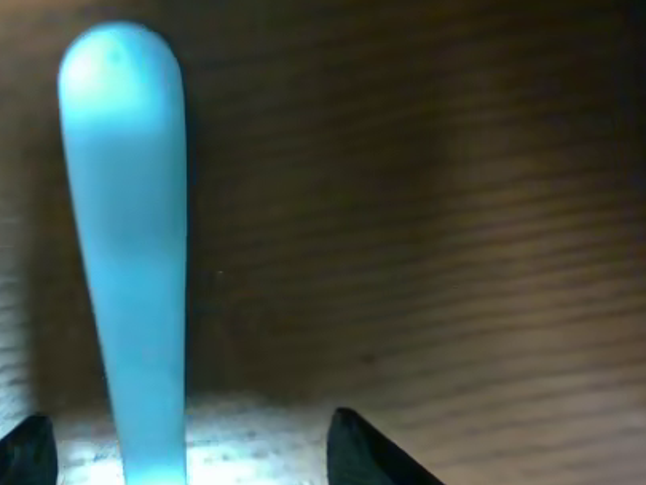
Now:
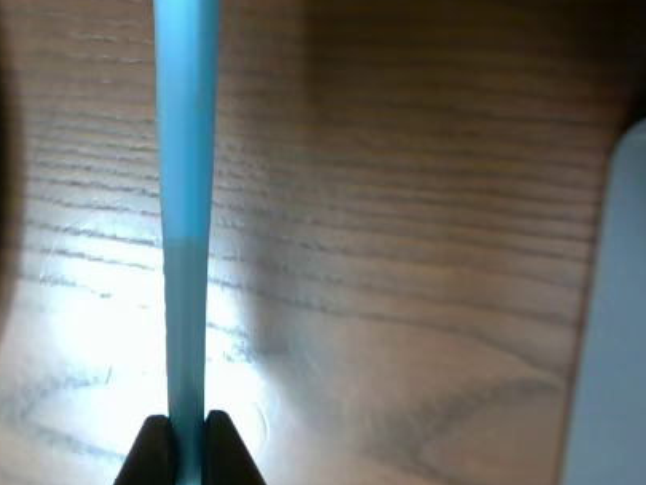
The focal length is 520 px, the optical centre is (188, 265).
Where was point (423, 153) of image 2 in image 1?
out of view
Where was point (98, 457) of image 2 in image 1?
out of view
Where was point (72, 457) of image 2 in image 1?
out of view
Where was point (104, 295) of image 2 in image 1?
out of view
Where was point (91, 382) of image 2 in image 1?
out of view
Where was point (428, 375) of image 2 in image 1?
out of view
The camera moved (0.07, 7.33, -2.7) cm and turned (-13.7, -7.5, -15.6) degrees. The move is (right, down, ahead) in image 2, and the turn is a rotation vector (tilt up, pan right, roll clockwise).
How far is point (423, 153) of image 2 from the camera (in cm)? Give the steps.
Same point in image 1: out of view, so can't triangulate
Depth: about 14.1 cm
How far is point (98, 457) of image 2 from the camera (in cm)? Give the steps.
Same point in image 1: out of view, so can't triangulate
Depth: about 19.7 cm
